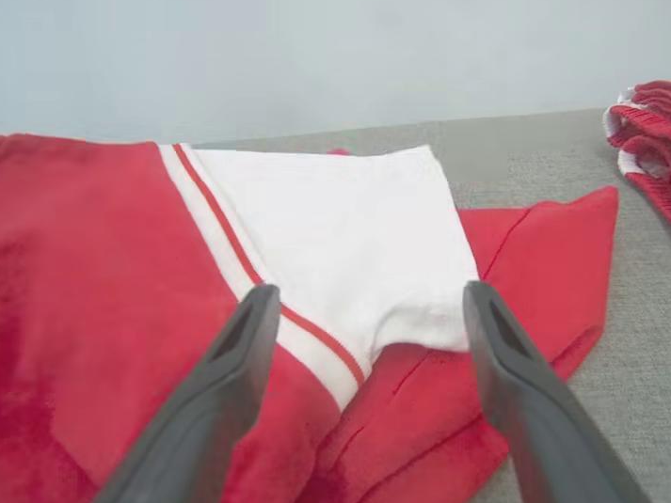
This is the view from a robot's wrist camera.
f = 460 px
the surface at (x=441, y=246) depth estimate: 186 millimeters
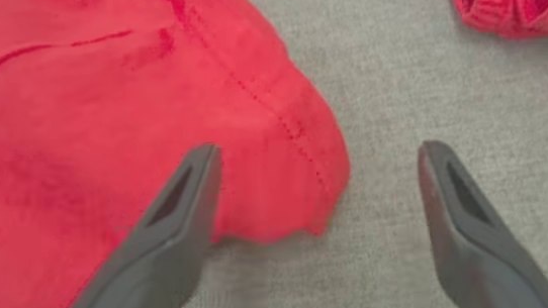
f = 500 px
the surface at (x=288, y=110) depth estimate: 157 millimeters
